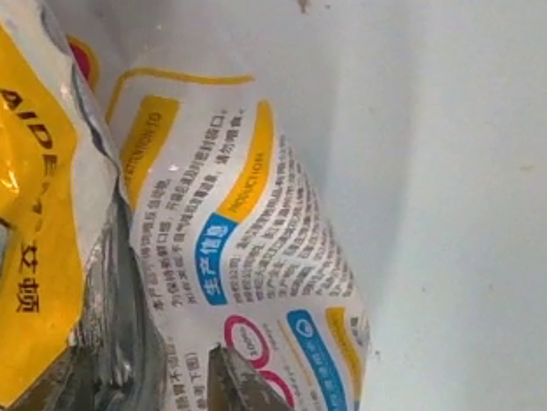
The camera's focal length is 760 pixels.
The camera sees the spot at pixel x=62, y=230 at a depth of 16.2 centimetres.
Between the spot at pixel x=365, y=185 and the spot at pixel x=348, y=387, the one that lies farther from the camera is the spot at pixel x=365, y=185.
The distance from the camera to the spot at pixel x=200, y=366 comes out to 21.2 centimetres.
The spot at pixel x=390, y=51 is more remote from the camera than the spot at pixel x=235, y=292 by 15.5 centimetres.
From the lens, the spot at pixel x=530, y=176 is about 37.9 centimetres away.
